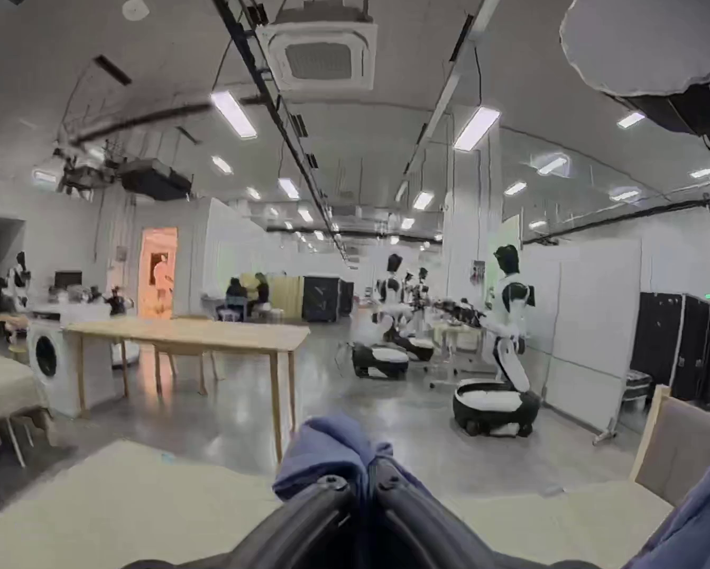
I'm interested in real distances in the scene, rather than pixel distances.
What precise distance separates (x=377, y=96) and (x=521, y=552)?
6.662m

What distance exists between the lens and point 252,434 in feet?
6.149

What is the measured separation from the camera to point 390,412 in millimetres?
2525

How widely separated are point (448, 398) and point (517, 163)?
21.139ft

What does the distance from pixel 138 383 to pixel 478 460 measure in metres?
3.219

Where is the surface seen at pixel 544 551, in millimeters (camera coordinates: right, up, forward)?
(474, -630, 427)

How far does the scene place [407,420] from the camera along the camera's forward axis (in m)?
2.332

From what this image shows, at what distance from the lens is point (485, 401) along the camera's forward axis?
2040 millimetres

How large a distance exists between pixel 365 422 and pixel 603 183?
28.729 feet

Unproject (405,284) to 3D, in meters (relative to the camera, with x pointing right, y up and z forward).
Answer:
(0.617, 0.007, 3.678)

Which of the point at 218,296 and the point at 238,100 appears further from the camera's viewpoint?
the point at 218,296

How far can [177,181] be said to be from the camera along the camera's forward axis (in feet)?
19.010

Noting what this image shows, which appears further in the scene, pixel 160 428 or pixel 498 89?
pixel 498 89

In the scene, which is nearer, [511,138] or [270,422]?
[270,422]

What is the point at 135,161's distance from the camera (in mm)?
4823

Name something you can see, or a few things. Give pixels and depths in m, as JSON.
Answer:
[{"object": "wooden table", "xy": [188, 335], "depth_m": 1.587}]

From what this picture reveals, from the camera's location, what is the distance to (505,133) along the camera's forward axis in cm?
576.5

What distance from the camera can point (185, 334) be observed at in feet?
5.297
